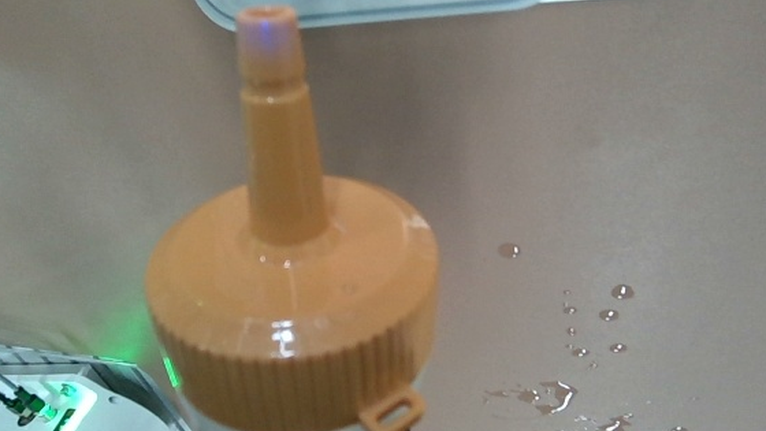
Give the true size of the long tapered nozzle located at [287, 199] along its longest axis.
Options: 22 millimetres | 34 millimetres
34 millimetres

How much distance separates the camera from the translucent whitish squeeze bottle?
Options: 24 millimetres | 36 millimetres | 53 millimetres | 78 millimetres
78 millimetres

